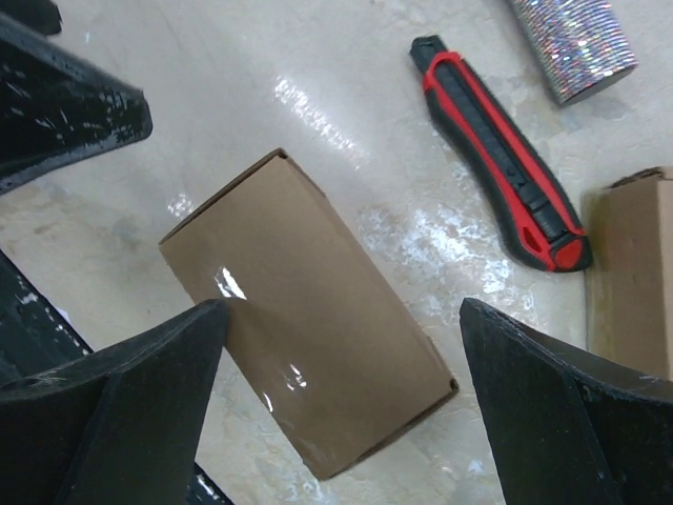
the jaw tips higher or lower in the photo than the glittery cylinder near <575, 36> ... Lower
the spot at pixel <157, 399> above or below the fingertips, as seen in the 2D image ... Below
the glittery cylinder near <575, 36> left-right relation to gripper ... Right
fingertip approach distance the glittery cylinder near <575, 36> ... 14.1 cm
